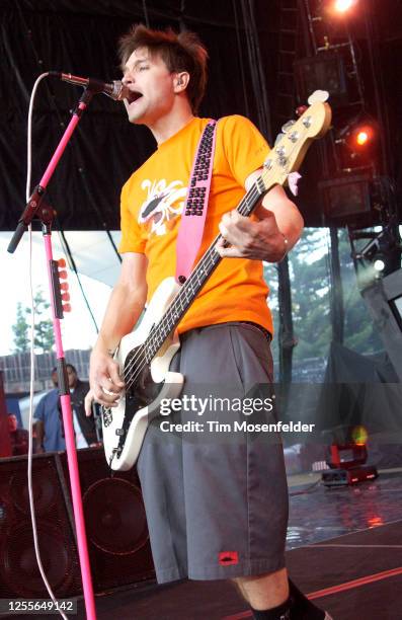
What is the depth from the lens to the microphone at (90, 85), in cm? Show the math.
Edges: (61, 81), (130, 90)
Physical span across the line of sight ≈ 20.4 cm
Apparent span = sqrt((130 - 61)^2 + (90 - 81)^2) = 70 px
Focal length ≈ 780 px
Distance = focal length * physical span / apparent span = 780 * 20.4 / 70 = 227.3 cm
